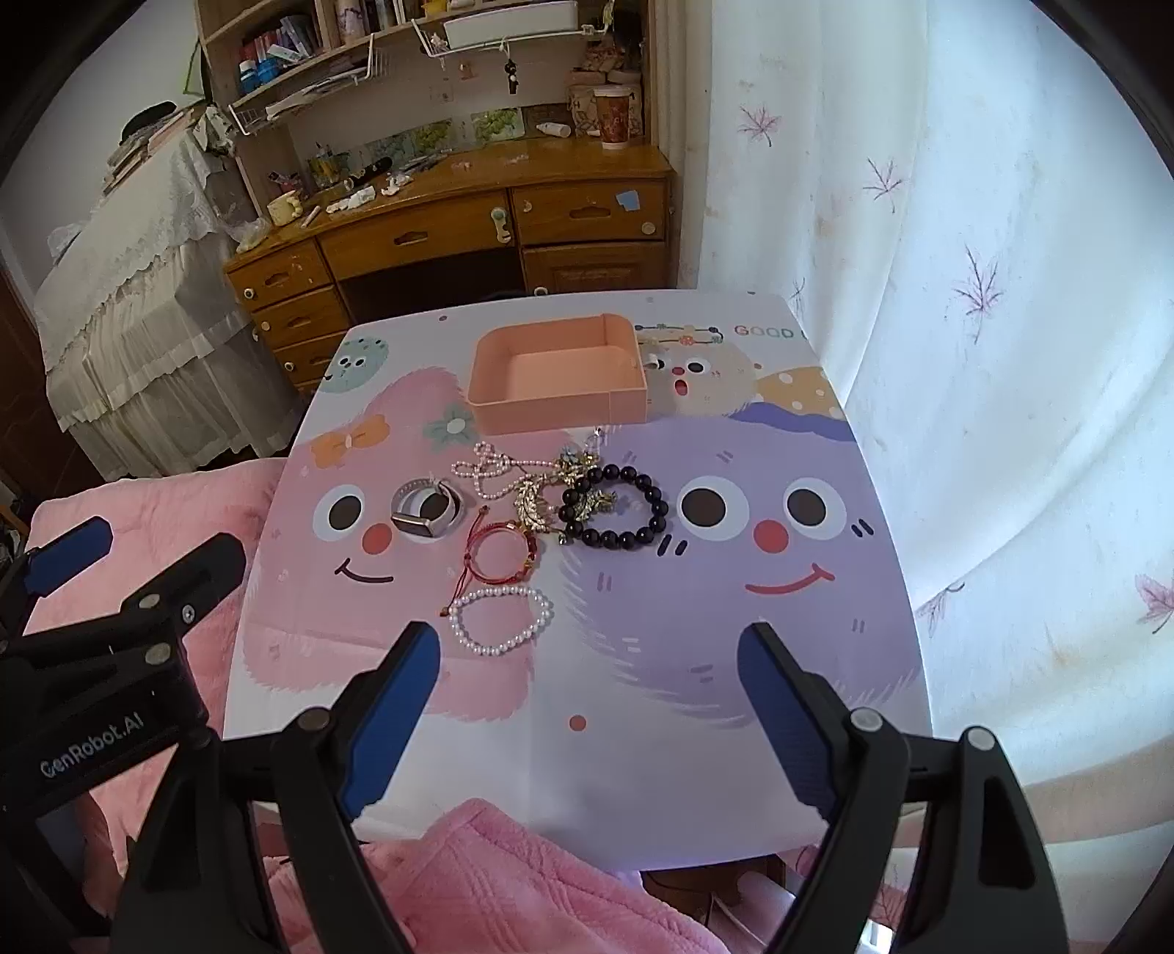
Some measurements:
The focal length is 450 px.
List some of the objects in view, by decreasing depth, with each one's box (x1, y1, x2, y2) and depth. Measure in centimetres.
wooden desk: [225, 139, 671, 391], 83.1 cm
orange plastic box: [467, 314, 647, 435], 49.3 cm
smartwatch: [390, 478, 462, 539], 41.3 cm
black bead bracelet: [558, 464, 669, 550], 38.0 cm

